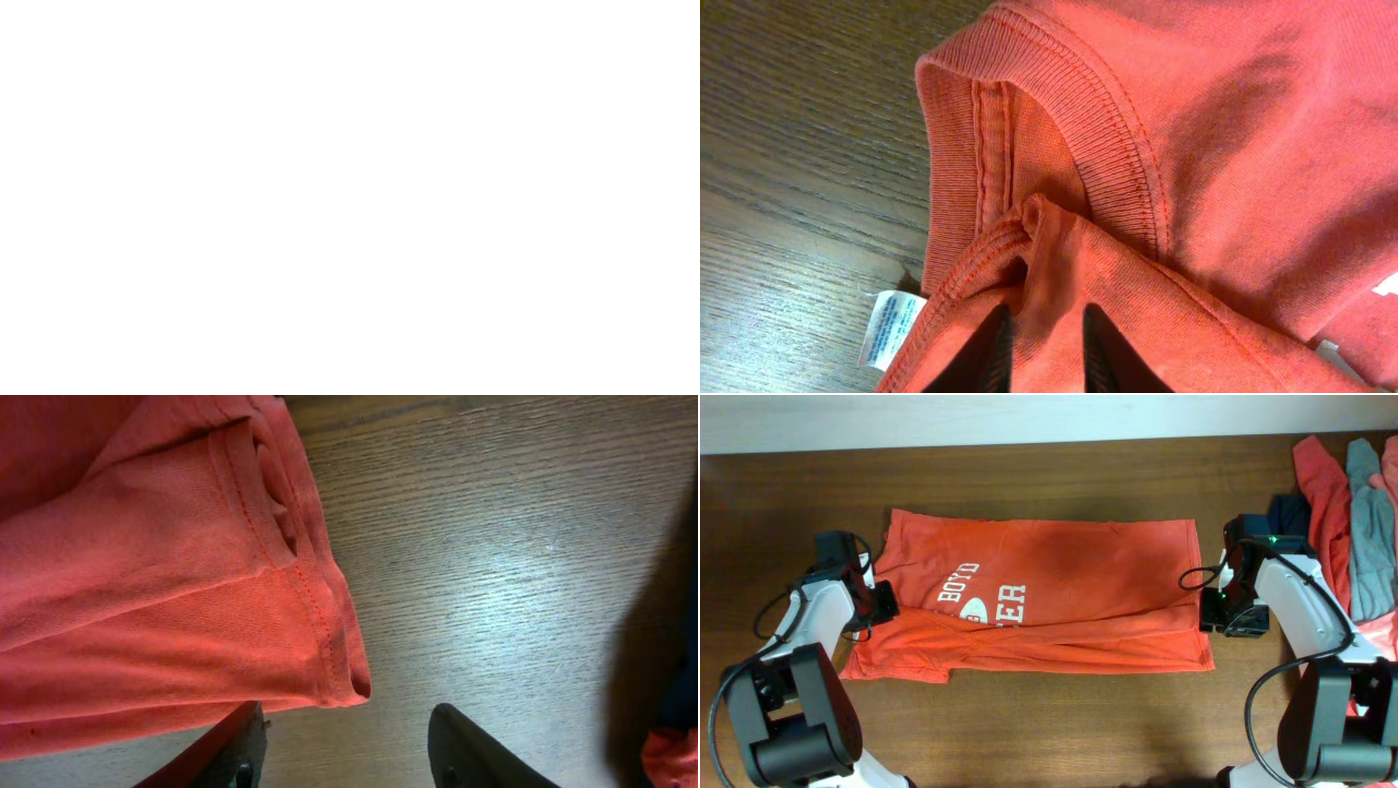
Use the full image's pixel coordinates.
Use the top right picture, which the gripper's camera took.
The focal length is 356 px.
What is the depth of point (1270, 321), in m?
0.118
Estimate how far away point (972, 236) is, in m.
0.115
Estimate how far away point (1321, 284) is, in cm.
11.5
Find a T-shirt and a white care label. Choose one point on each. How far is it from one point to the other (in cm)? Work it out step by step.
T-shirt: at (1224, 130), depth ≈ 10.7 cm
White care label: at (895, 326), depth ≈ 12.2 cm
Offset in the image plane ≈ 12.5 cm
Depth offset = 12.2 − 10.7 = 1.5 cm
Straight-line distance = √(offset in the image plane² + depth offset²) = √(12.5² + 1.5²) = 12.6 cm
